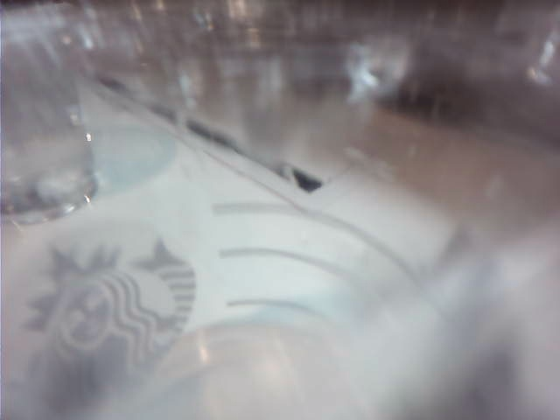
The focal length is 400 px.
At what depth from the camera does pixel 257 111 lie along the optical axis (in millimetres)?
353

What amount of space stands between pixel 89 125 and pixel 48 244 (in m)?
0.159

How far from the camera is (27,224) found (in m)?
0.230

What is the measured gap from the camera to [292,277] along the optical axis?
0.619 ft

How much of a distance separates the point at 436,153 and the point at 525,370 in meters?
0.168

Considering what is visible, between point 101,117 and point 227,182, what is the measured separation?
167 millimetres

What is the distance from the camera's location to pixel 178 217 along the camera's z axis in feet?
0.757

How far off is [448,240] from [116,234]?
0.178 m

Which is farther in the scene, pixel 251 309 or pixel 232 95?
pixel 232 95

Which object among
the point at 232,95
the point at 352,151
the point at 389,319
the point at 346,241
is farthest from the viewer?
the point at 232,95

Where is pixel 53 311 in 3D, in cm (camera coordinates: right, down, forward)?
(-10.2, 4.6, 17.7)

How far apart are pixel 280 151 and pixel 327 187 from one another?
0.192 ft

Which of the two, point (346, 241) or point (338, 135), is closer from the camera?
point (346, 241)

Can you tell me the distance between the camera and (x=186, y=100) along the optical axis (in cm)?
38.0

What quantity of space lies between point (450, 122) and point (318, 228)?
0.175m

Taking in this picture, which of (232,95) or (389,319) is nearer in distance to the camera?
(389,319)

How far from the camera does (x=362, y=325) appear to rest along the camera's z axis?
0.543ft

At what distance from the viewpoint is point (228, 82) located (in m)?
0.418

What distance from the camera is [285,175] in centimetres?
26.4

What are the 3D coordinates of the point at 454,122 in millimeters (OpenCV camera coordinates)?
(136, -69, 321)

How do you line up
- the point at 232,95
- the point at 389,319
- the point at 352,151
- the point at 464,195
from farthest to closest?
the point at 232,95 → the point at 352,151 → the point at 464,195 → the point at 389,319

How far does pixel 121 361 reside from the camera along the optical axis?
0.511ft

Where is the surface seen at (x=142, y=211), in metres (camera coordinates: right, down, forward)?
(-0.085, 0.002, 0.237)
